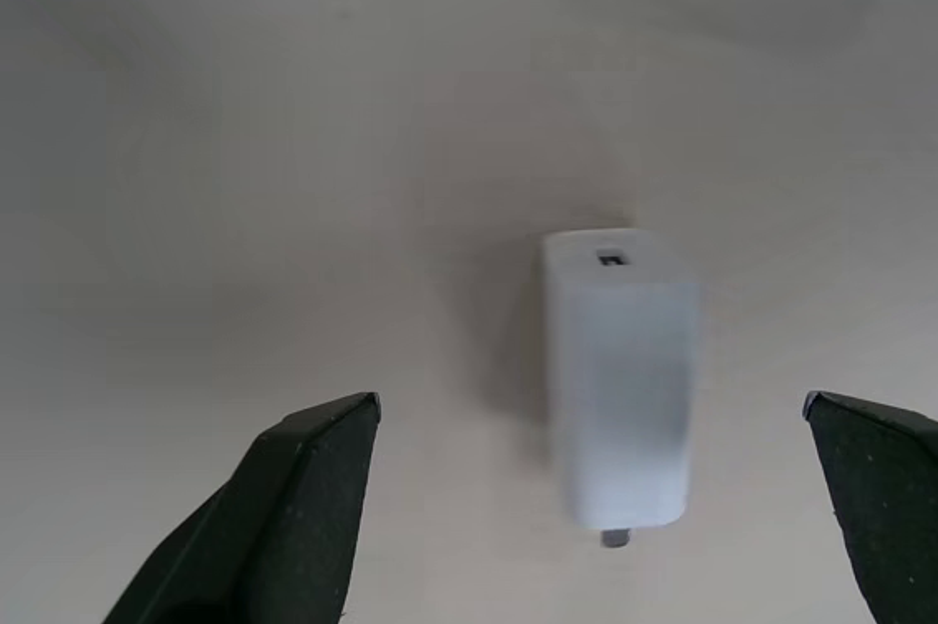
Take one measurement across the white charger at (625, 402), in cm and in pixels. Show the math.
Real size ~ 5.6 cm
Endpoints: (619, 228), (630, 528)
Apparent size = sqrt((630 - 619)**2 + (528 - 228)**2) = 300 px
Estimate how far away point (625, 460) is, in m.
0.112
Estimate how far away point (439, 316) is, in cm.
13.3
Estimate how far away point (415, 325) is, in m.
0.134
